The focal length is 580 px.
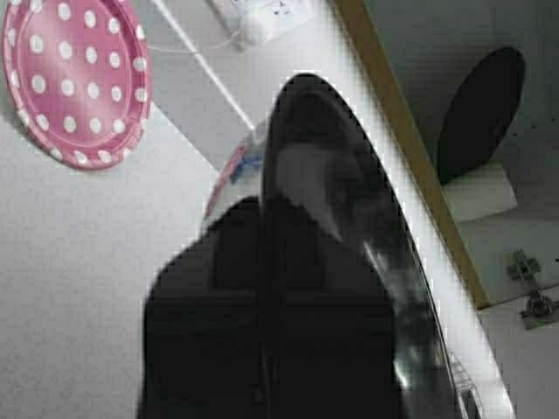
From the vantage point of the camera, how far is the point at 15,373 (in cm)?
34.6

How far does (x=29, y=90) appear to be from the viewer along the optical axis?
46.9 centimetres

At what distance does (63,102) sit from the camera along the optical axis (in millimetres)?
504

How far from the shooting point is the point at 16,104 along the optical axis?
44.8 cm

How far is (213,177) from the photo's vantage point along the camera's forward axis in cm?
75.2

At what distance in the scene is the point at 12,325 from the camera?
358 millimetres

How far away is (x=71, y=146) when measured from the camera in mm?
487

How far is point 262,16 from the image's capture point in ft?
2.465

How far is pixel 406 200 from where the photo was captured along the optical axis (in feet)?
3.737

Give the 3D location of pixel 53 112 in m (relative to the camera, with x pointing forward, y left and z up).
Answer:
(0.488, 0.200, 0.098)
